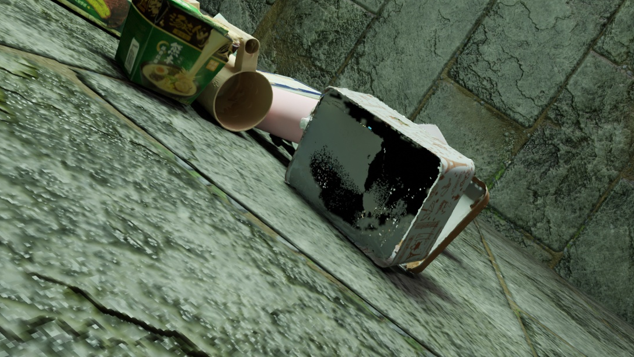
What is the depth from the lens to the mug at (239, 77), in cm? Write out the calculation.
Edges: (248, 34), (228, 130)
Real span parallel to the image plane ~ 12.8 cm
Span in the image = sqrt((248 - 228)**2 + (130 - 34)**2) = 98 px
Focal length ~ 540 px
Depth = focal length * real span / span in the image = 540 * 12.8 / 98 = 70.5 cm
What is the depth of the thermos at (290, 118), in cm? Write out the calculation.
Edges: (295, 93), (277, 136)
Real span parallel to the image plane ~ 6.4 cm
Span in the image = sqrt((295 - 277)**2 + (136 - 93)**2) = 47 px
Depth = focal length * real span / span in the image = 540 * 6.4 / 47 = 73.5 cm
